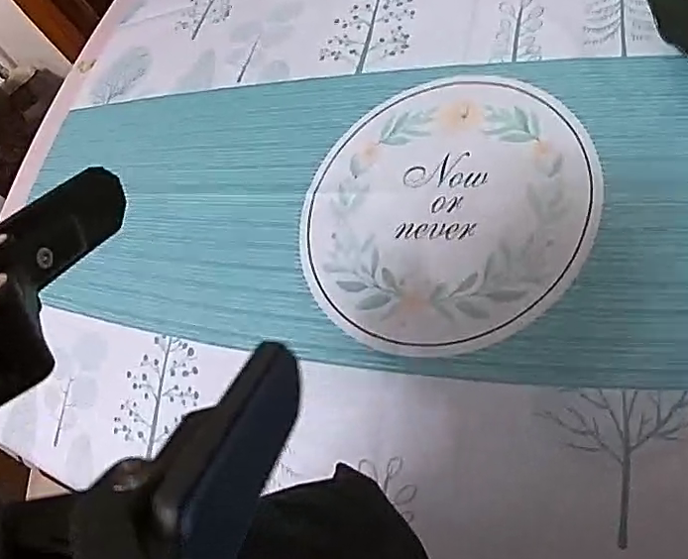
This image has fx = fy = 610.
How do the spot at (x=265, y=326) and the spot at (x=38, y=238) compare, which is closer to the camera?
the spot at (x=38, y=238)

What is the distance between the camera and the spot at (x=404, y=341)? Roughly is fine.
35 centimeters

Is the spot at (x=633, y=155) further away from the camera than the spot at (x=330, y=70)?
no

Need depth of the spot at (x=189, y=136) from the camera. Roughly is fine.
52 centimeters

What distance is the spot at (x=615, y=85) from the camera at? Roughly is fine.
35 centimeters

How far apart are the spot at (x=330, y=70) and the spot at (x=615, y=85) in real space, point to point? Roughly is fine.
23 centimeters

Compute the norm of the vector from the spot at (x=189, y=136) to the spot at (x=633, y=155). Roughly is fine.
37 centimeters

